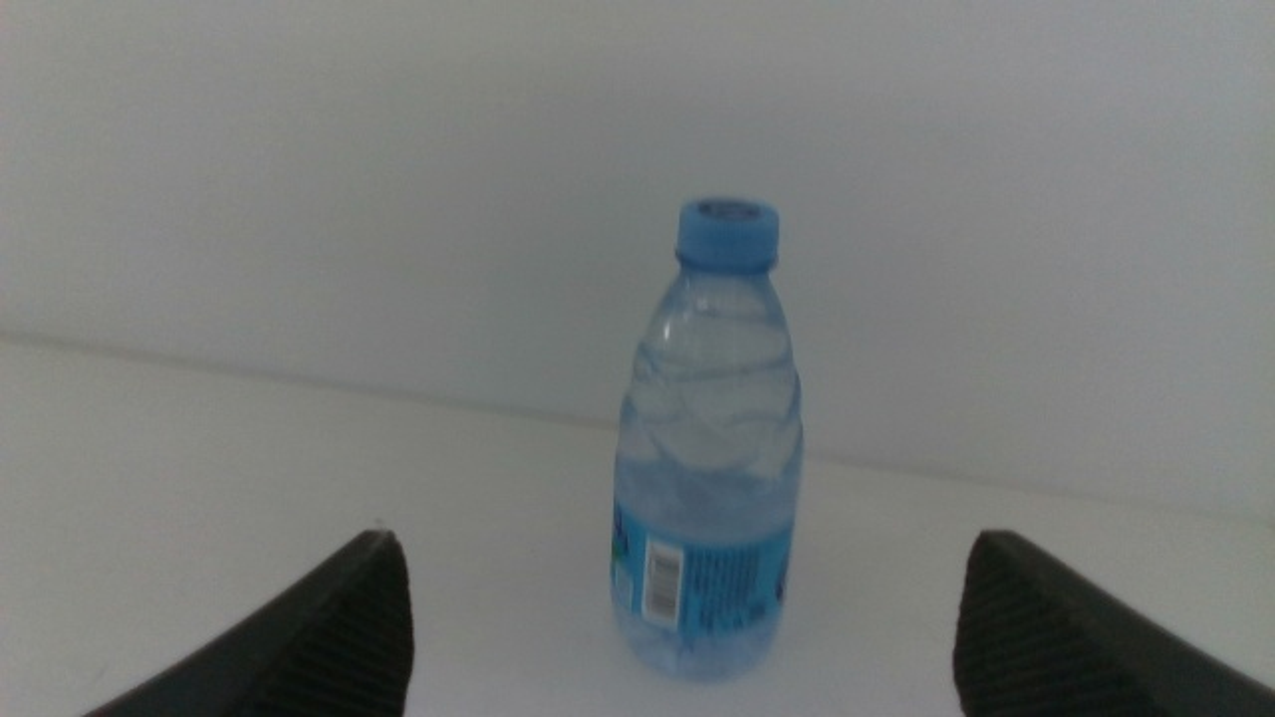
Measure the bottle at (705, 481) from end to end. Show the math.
Real span ≈ 16.5 cm
Opposite edges: (684, 676), (737, 201)
Span in the image = √((737 − 684)² + (676 − 201)²) = 478 px
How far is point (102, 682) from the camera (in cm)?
30.6
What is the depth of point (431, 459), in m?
0.451
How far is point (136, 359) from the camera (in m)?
0.525
